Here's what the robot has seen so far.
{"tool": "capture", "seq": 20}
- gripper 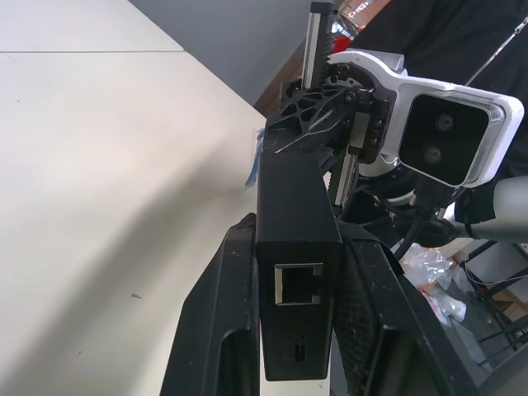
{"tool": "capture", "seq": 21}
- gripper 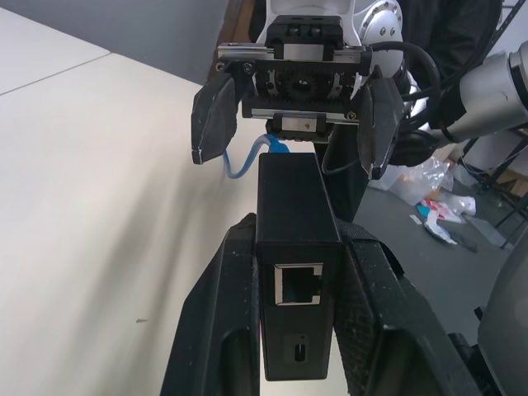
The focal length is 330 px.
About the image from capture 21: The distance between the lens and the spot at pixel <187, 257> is 0.264m.
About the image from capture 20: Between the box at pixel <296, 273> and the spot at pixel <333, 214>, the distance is 0.017m.
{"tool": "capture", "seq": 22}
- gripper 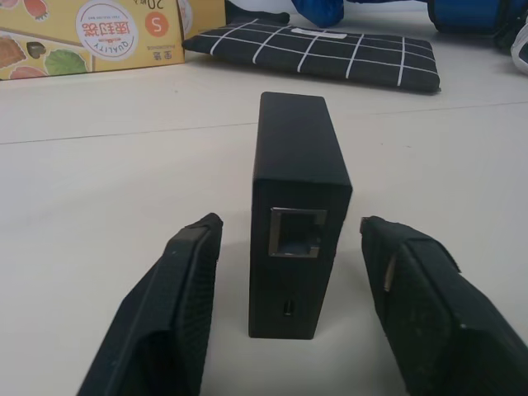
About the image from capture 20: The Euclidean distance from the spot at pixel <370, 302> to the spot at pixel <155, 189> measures 0.267m.
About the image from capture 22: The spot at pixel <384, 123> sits 0.215m from the camera.
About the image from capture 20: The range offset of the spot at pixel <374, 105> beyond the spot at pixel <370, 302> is 0.102m.
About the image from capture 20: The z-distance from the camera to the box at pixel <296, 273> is 0.074m.
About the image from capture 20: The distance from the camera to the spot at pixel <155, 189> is 0.297m.
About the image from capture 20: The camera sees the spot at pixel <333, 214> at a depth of 0.079m.
